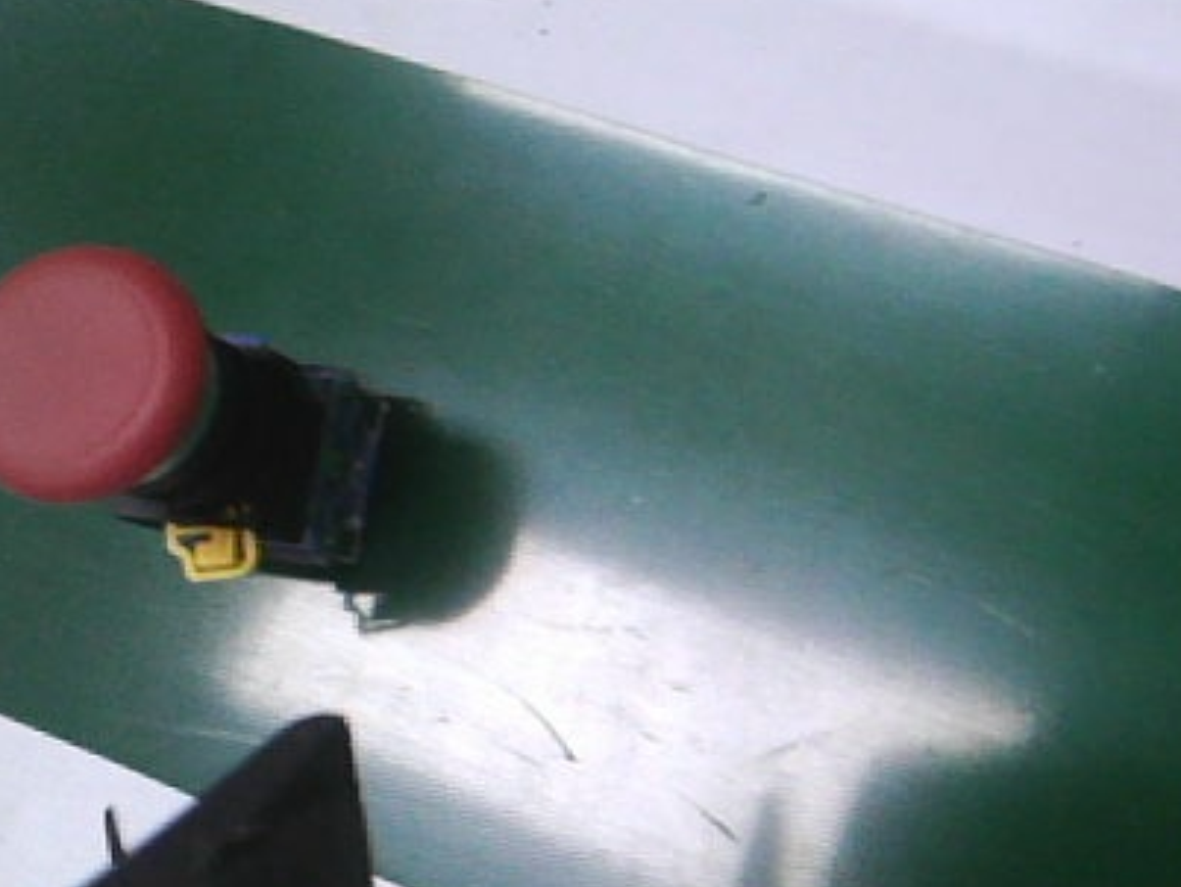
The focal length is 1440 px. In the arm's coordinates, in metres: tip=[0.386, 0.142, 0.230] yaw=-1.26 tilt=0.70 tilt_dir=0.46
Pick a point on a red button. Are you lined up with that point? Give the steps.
Red button: at (80, 353)
Going straight down, the gripper lands at: (918, 863)
Error right in the image: about -0.107 m
Error up in the image: about 0.067 m
Image right, in the arm's axes = (cos(yaw), sin(yaw)) = (cos(-1.26), sin(-1.26)) = (0.306, -0.952)
Image up, in the arm's axes = (-sin(yaw), cos(yaw)) = (0.952, 0.306)
Move = error right * image right + error up * image up = -0.107 * (0.306, -0.952) + 0.067 * (0.952, 0.306) = (0.031, 0.122) m
Goal = tip + move = (0.386, 0.142) + (0.031, 0.122) = (0.417, 0.264) m
Distance to move = sqrt(0.031^2 + 0.122^2) = 0.126 m
Lined up (within 0.02 m)? 0.126 >= 0.02, so no
